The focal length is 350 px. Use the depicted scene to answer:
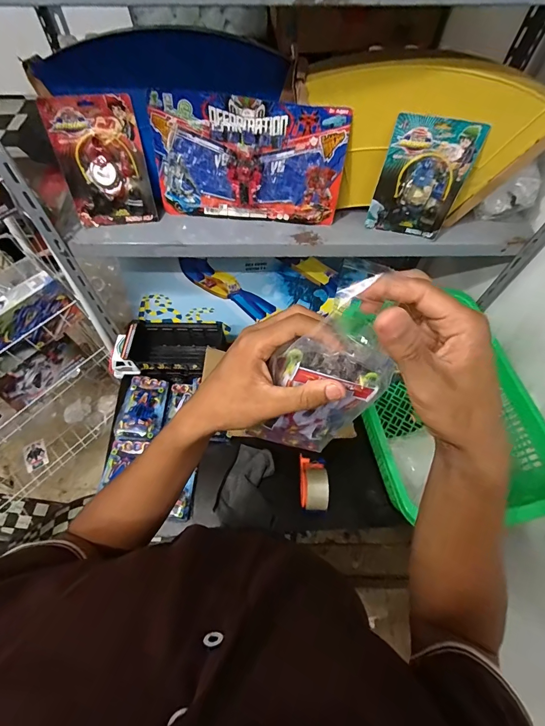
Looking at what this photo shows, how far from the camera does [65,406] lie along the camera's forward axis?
50.90 inches

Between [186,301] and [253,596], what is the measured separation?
0.881m

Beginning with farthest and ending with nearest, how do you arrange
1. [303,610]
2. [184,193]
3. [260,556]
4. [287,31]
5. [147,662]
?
1. [287,31]
2. [184,193]
3. [260,556]
4. [303,610]
5. [147,662]

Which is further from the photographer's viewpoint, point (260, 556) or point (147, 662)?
point (260, 556)

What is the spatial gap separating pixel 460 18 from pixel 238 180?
1109mm

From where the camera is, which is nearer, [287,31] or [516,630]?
[516,630]

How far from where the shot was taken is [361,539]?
4.780 ft

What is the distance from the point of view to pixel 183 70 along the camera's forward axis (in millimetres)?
648

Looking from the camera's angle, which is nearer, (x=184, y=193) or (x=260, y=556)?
(x=260, y=556)

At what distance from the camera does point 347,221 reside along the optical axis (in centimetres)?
73.1

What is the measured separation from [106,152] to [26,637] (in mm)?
707

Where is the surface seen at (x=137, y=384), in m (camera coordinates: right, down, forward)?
(-0.366, 0.058, 0.944)

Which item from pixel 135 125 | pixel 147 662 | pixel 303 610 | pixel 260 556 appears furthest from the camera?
pixel 135 125

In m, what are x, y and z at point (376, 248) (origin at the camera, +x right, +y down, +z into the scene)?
(0.219, -0.242, 0.735)

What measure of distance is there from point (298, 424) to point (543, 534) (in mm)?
762

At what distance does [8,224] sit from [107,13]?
564 mm

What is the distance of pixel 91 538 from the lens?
369 millimetres

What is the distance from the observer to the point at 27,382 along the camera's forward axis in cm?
98.5

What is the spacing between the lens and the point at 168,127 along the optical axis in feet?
2.012

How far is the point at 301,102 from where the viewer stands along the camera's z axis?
1.856ft

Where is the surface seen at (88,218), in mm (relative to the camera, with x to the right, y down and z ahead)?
(-365, -287, 691)

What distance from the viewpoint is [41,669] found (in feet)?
0.606

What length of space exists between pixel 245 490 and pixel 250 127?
2.474 ft
